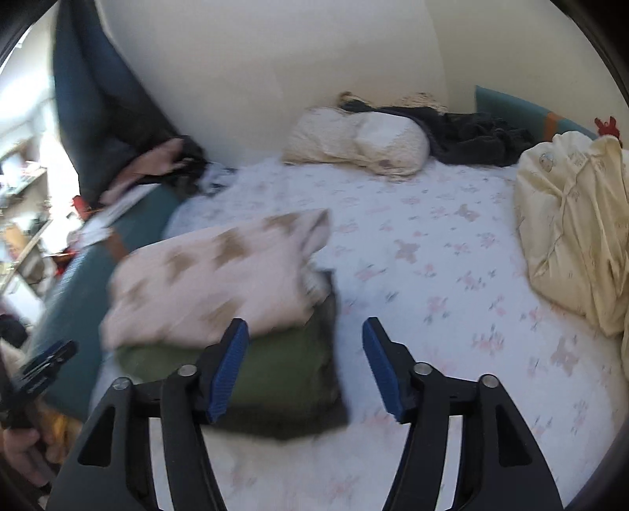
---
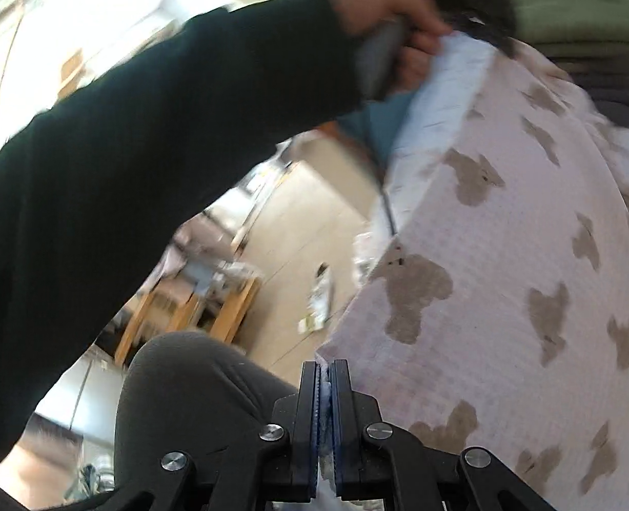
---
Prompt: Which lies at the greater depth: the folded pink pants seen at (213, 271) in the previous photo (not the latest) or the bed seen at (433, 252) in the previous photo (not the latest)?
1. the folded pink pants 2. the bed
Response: 2

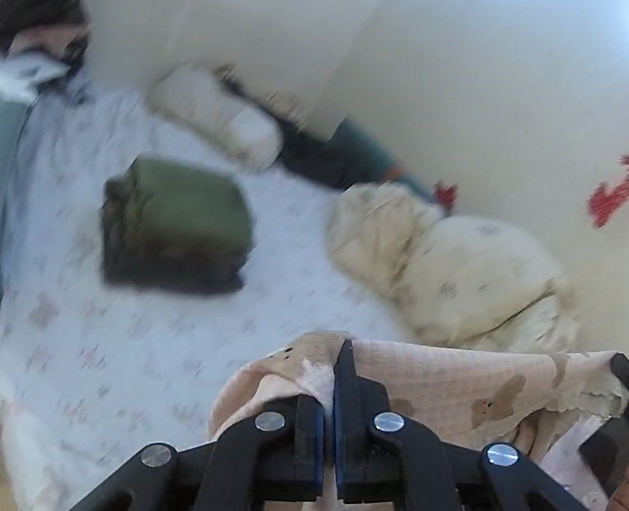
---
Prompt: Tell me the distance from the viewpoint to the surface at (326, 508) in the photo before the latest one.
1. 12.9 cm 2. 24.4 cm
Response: 2

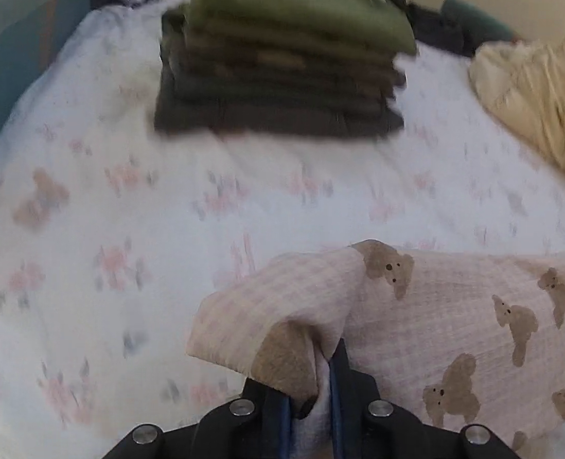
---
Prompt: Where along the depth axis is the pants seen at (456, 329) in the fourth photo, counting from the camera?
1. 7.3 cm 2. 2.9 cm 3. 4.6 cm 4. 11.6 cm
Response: 4

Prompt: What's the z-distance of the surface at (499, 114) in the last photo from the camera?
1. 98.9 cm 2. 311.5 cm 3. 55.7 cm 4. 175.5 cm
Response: 3

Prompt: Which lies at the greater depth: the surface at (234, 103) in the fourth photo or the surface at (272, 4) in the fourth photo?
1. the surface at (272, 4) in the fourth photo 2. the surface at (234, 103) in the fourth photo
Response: 2

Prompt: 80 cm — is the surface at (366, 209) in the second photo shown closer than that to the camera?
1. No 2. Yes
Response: 1

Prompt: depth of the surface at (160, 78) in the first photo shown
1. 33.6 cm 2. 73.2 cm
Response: 2

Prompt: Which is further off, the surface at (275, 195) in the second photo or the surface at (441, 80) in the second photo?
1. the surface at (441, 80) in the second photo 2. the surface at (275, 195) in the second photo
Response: 2

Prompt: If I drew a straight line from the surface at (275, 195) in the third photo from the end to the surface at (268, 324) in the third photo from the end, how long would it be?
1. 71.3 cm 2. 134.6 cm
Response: 2

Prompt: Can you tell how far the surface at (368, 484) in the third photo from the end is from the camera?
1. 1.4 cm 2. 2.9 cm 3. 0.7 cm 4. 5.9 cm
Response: 4

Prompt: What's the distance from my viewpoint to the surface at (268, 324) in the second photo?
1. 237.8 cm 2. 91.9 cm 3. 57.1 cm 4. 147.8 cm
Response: 4

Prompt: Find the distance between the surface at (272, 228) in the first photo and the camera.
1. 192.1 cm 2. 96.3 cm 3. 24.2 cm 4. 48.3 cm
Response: 3

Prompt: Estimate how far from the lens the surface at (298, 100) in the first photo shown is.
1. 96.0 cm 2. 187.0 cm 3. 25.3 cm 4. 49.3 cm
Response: 1

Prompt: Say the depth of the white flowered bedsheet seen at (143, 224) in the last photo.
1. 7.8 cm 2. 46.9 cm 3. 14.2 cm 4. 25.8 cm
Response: 4

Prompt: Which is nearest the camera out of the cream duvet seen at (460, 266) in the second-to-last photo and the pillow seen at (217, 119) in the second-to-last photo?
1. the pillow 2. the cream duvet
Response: 2

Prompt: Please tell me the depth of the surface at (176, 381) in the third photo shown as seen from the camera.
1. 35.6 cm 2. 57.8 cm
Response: 2

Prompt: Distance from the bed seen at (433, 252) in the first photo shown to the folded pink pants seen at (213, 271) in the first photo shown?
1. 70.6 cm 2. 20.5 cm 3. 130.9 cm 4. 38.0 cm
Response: 4

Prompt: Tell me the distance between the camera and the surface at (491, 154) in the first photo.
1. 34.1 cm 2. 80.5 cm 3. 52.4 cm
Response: 3

